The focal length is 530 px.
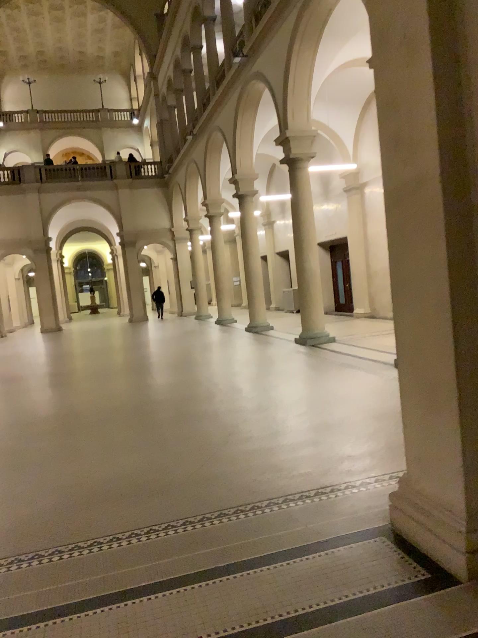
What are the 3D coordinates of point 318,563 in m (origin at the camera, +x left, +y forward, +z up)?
(-0.45, 2.95, -1.40)

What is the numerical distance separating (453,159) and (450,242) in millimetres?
415

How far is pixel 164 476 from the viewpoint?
453 centimetres

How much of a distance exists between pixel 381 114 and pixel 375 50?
41 centimetres

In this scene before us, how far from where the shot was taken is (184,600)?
8.96 feet

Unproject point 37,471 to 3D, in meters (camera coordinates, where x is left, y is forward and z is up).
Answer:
(1.84, 4.87, -1.46)

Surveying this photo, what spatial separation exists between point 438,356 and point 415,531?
1037 millimetres

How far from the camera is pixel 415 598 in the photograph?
2.58 metres

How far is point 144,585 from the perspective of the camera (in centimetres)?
291

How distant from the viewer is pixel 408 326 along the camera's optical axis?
120 inches

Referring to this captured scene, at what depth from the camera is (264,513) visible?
3.65 metres

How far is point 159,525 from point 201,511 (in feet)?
1.05

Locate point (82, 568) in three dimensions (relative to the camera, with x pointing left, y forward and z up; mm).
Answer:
(929, 3158, -1527)

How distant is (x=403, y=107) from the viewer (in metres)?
2.85

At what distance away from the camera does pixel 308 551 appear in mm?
3090

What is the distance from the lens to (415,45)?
270 cm

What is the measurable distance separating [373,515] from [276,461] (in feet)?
4.24

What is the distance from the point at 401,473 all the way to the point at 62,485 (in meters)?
2.77
